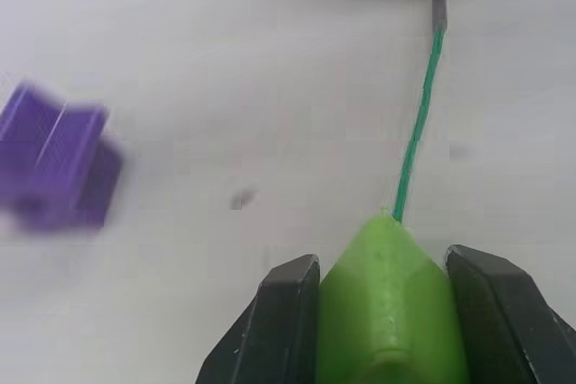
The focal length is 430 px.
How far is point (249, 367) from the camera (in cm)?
6.1
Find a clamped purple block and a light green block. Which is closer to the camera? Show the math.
Clamped purple block: at (58, 167), depth ≈ 11.2 cm
Light green block: at (387, 332), depth ≈ 7.1 cm
Comparison: 7.1 < 11.2
Closer to the camera: light green block
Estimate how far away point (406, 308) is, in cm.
7.5
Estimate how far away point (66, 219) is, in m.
0.120
